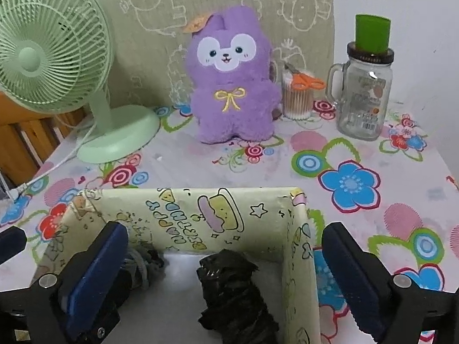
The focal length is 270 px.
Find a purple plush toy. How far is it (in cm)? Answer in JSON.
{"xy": [234, 98], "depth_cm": 37.8}
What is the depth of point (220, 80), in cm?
37.7
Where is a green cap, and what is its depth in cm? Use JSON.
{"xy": [372, 28], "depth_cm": 28.7}
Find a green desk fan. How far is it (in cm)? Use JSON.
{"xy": [49, 32], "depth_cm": 24.8}
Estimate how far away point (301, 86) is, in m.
0.378
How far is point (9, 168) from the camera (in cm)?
72.6
